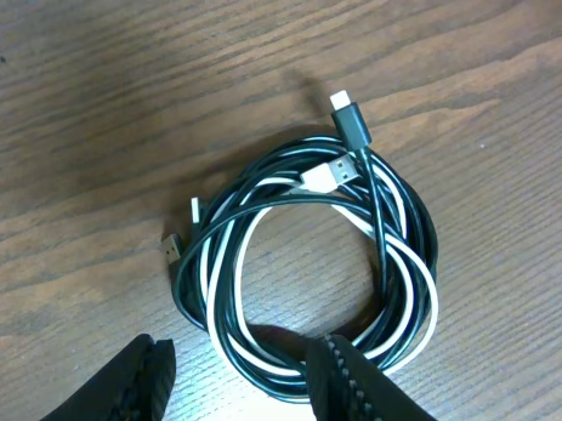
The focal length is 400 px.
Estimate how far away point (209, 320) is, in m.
0.176
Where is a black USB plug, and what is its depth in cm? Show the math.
Pixel: (348, 119)
Edge pixels: (337, 94), (361, 148)
Size in pixels = sqrt((361 - 337)**2 + (148 - 94)**2) = 59 px
True size ~ 2.8 cm
Distance from the camera = focal length * true size / size in pixels = 400 * 2.8 / 59 = 19.0 cm
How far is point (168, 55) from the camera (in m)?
0.206
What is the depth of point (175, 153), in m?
0.203
